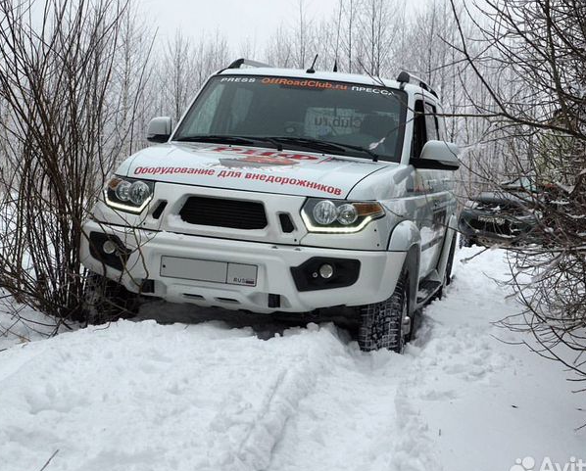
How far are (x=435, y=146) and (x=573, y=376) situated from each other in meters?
1.80

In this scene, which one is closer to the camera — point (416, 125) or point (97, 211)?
point (97, 211)

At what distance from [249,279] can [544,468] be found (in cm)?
191

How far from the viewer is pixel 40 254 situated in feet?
16.6

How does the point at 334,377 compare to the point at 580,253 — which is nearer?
the point at 580,253

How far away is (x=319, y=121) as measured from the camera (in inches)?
208

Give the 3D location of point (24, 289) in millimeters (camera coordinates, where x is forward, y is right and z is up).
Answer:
(5016, -1887, -378)

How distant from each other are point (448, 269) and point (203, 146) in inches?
149

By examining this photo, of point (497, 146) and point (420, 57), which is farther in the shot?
point (420, 57)

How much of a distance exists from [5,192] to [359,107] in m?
2.66

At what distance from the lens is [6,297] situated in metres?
5.18

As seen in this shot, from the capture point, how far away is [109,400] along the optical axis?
3075 millimetres

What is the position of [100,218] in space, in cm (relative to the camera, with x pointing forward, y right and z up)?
(454, -122, 11)

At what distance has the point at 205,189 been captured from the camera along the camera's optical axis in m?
4.31

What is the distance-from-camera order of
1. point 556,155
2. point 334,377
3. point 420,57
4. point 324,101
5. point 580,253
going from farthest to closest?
1. point 420,57
2. point 324,101
3. point 556,155
4. point 334,377
5. point 580,253

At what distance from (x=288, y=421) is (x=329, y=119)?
2.74m

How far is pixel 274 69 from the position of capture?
5.84m

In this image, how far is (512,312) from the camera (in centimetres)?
687

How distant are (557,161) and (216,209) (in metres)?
2.43

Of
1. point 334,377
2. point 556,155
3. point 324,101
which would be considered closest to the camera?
point 334,377

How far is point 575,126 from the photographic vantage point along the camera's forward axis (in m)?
3.41

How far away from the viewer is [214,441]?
8.96 feet

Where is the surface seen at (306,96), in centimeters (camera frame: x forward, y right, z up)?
(541, 10, 105)
